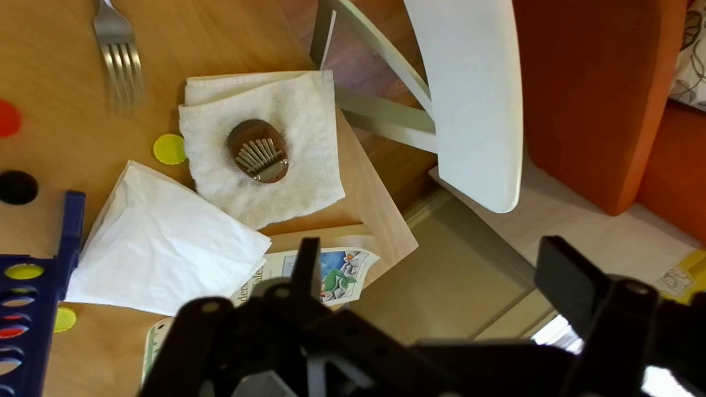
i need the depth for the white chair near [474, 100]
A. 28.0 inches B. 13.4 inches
B.
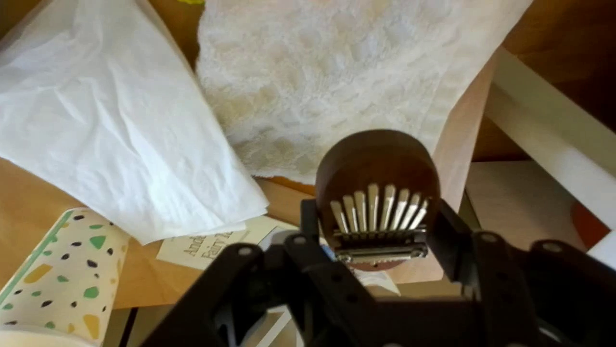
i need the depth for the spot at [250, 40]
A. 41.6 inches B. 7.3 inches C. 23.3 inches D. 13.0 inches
B.
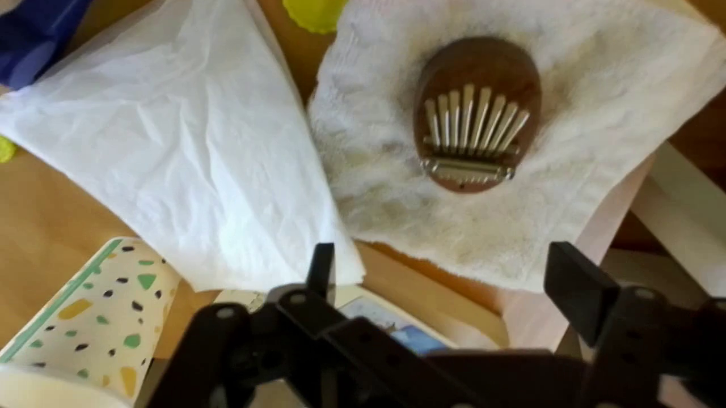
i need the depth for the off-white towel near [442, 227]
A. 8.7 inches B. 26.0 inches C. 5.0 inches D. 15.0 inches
A.
